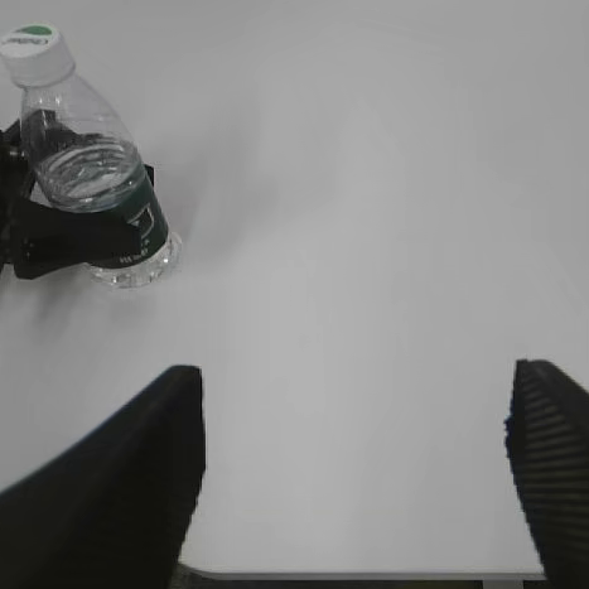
If you slide a sheet of paper down over the printed photo from its top edge, which of the bottle at [81, 151] or the white cap at [33, 51] gets hidden first?
Answer:
The white cap
If I flick the bottle at [81, 151] sideways toward whichever left-or-right border of the image is closest, does it go right or left?
Answer:
Left
Which way, left or right, would I slide the gripper in a photo edit to move it away from the white cap at [33, 51]?
Answer:
Right
